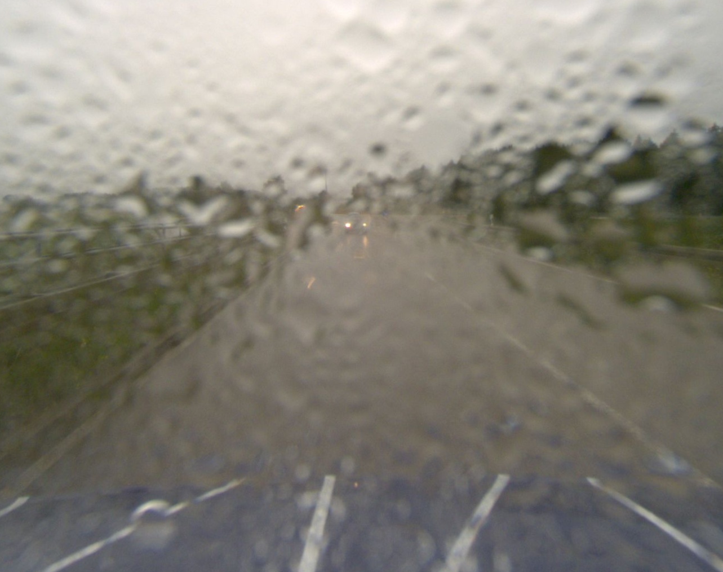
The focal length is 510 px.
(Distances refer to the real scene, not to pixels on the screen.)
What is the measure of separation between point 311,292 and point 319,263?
6.68 metres

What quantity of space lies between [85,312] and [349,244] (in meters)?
20.9

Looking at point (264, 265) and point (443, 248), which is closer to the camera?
point (264, 265)

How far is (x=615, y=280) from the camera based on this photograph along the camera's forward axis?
12.0 m

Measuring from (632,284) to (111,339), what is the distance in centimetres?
1021

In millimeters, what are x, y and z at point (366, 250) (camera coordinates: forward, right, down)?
(22023, 140, -1556)

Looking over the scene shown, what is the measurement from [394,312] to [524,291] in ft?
11.0

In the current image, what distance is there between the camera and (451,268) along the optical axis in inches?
595

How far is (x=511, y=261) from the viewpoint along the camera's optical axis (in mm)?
17177

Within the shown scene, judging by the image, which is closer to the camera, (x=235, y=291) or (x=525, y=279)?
(x=235, y=291)

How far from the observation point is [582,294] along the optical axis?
10.4 meters

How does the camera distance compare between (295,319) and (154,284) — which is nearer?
(154,284)

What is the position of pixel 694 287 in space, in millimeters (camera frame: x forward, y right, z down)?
(10429, 6400, -19)

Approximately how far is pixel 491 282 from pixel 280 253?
29.5ft

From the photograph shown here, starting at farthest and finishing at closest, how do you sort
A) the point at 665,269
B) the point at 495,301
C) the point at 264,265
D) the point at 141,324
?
the point at 264,265, the point at 665,269, the point at 495,301, the point at 141,324

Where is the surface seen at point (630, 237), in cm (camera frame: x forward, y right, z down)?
(1890, 955, -179)

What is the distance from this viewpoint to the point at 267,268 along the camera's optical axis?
15.3 meters

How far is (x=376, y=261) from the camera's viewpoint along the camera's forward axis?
17.7 m

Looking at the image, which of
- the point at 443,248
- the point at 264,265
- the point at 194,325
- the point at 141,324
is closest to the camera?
the point at 141,324

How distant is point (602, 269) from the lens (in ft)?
43.6

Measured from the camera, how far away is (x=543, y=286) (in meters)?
11.3

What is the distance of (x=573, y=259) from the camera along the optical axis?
600 inches

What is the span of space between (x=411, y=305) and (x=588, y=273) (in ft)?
21.4
